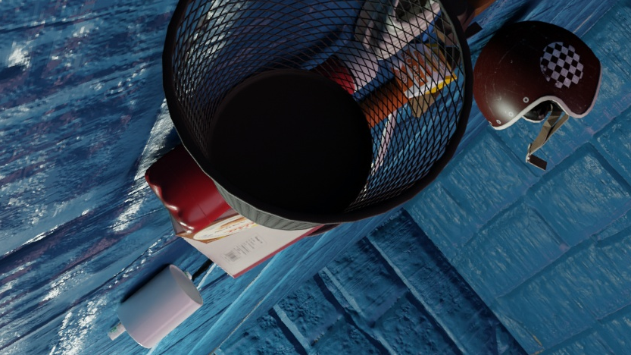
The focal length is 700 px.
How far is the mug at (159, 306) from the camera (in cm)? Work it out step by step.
Edge pixels: (116, 330), (183, 271)
Actual size parallel to the image plane ≈ 12.7 cm
Size in pixels = √((183 − 116)² + (330 − 271)²) = 89 px
Distance = focal length × actual size / size in pixels = 700 × 12.7 / 89 = 99.9 cm
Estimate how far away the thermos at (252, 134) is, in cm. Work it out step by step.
Edge pixels: (146, 180), (369, 128)
Actual size parallel to the image plane ≈ 21.3 cm
Size in pixels = √((369 − 146)² + (180 − 128)²) = 229 px
Distance = focal length × actual size / size in pixels = 700 × 21.3 / 229 = 65.1 cm
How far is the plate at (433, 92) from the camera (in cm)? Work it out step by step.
Edge pixels: (439, 45), (417, 117)
Actual size parallel to the image plane ≈ 11.4 cm
Size in pixels = √((439 − 417)² + (117 − 45)²) = 75 px
Distance = focal length × actual size / size in pixels = 700 × 11.4 / 75 = 106.4 cm
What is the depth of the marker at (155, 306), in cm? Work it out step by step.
Edge pixels: (112, 339), (188, 274)
Actual size parallel to the image plane ≈ 15.5 cm
Size in pixels = √((188 − 112)² + (339 − 274)²) = 100 px
Distance = focal length × actual size / size in pixels = 700 × 15.5 / 100 = 108.5 cm
